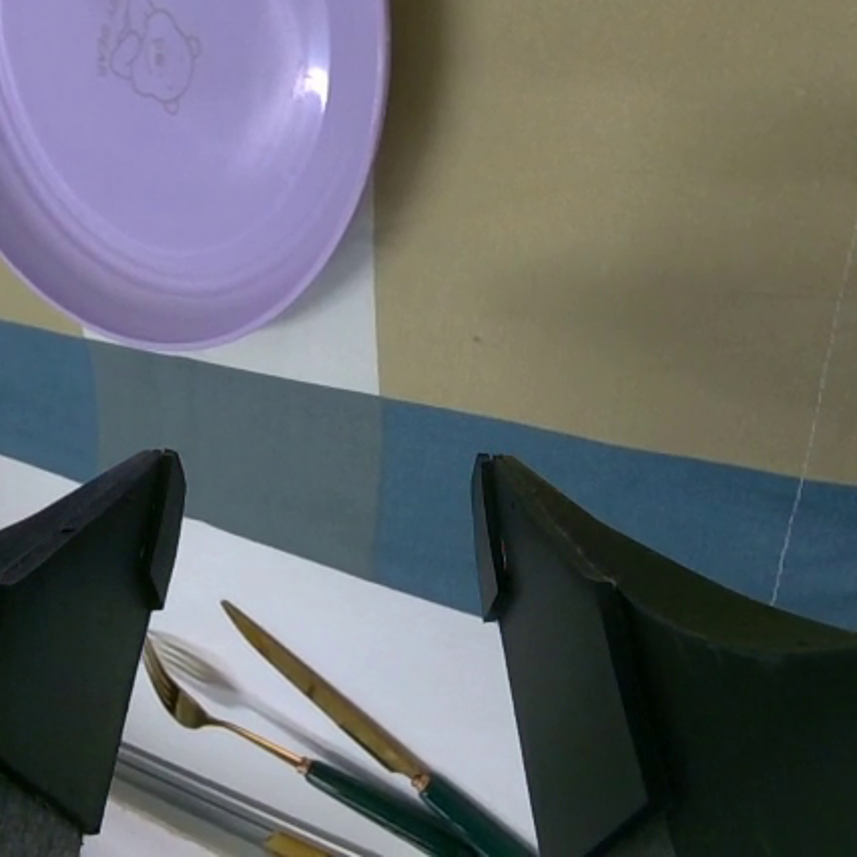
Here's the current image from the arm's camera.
**The plate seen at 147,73: how far in front of the fingers, along the direction the hand points (cm)? Just the number.**
16.6

**State whether the plate appears left or right of the gripper.**
left

**does the gripper need to shift right to line up with the dark green handle seen at 366,797**
Yes

